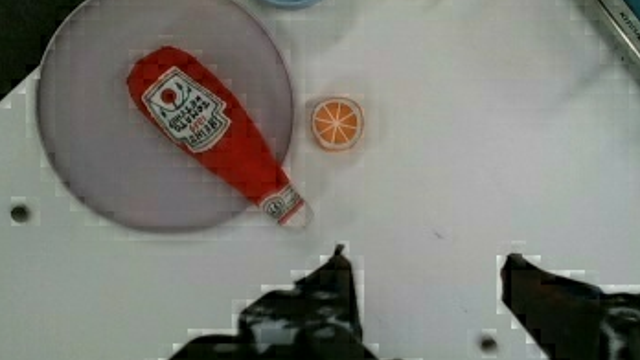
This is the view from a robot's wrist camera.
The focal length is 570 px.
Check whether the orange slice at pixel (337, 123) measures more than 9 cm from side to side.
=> No.
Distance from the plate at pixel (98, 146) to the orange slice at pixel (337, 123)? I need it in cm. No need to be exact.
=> 23 cm.
